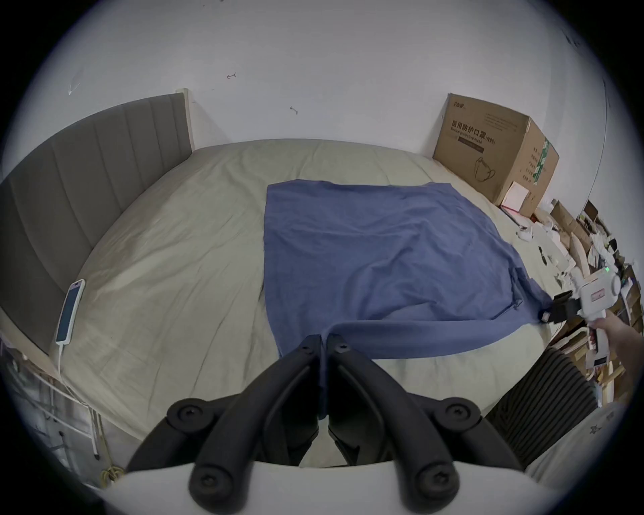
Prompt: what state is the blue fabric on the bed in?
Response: mostly spread out, a bit wrinkled

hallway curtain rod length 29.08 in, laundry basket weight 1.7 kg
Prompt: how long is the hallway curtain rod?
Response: The hallway curtain rod is 29.08 in long.

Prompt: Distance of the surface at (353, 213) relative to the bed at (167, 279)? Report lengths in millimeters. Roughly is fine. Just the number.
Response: 369

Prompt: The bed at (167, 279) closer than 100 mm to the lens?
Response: No

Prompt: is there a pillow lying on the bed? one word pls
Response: No

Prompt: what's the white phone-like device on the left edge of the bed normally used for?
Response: It's normally used for calls, messages and apps.

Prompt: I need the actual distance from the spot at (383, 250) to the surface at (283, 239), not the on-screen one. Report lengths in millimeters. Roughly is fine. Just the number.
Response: 171

